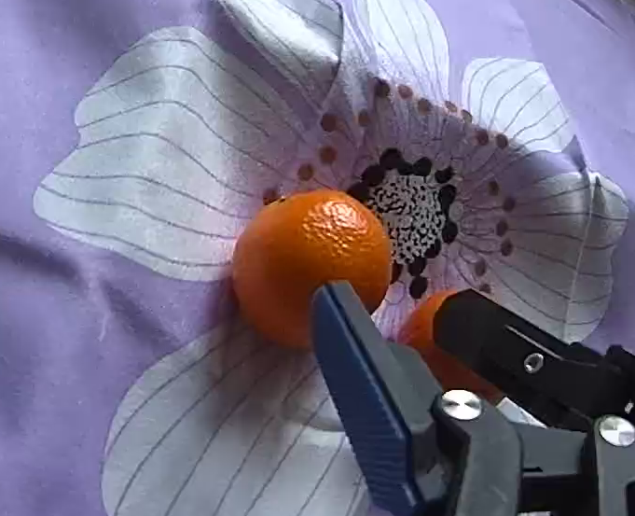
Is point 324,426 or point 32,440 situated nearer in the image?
point 32,440

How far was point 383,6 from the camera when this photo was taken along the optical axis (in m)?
0.234

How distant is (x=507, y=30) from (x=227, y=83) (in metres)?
0.184

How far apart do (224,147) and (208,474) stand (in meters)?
0.099

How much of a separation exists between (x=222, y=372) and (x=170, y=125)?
0.071m

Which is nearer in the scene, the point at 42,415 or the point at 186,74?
the point at 42,415

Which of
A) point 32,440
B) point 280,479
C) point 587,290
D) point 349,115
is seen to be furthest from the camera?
point 587,290

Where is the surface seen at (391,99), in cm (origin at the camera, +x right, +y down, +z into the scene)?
(2.7, -5.4, 19.6)

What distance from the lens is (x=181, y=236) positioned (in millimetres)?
151

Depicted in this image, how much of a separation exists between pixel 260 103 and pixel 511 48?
6.44 inches

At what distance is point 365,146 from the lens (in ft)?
0.639

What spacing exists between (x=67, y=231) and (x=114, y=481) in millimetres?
65

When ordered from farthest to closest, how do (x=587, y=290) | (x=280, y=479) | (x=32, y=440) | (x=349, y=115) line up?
(x=587, y=290) → (x=349, y=115) → (x=280, y=479) → (x=32, y=440)

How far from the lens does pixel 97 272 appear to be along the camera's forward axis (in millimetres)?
126

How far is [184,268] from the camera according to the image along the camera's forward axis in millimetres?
151

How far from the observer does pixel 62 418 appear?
0.372 ft

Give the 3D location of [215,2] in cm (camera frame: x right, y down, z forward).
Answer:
(-3.1, -8.4, 17.3)

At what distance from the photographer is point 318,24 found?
0.666ft

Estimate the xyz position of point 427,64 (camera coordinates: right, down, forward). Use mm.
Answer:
(47, -74, 218)

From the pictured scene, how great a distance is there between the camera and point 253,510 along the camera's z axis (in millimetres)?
150

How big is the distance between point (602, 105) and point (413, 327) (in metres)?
0.236

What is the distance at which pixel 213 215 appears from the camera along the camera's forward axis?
6.53 inches

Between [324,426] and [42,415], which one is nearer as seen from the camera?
[42,415]
